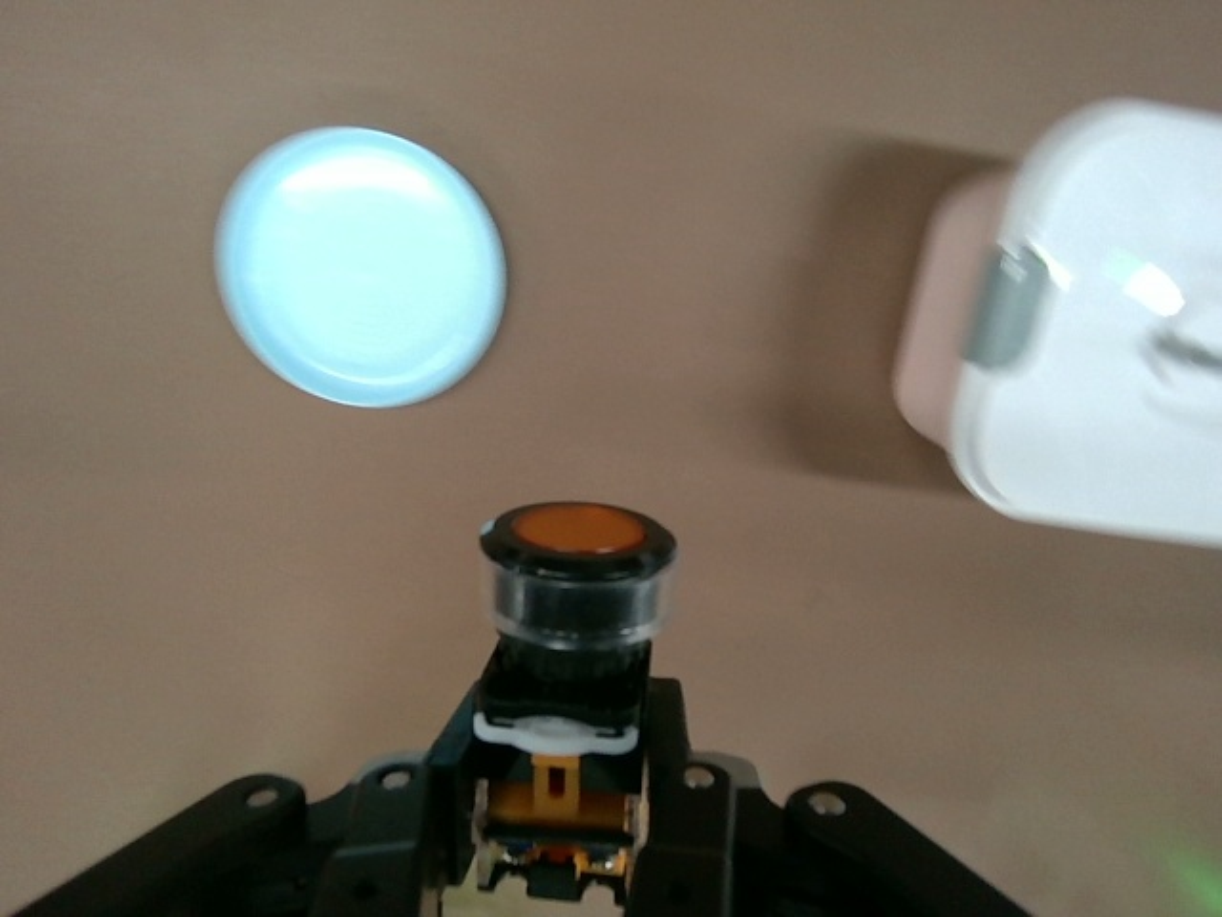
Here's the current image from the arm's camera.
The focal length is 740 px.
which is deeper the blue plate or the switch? the blue plate
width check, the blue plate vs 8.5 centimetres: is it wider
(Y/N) Y
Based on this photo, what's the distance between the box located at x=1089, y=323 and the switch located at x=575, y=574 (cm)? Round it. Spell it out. forty-three centimetres
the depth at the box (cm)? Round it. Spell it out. forty-three centimetres
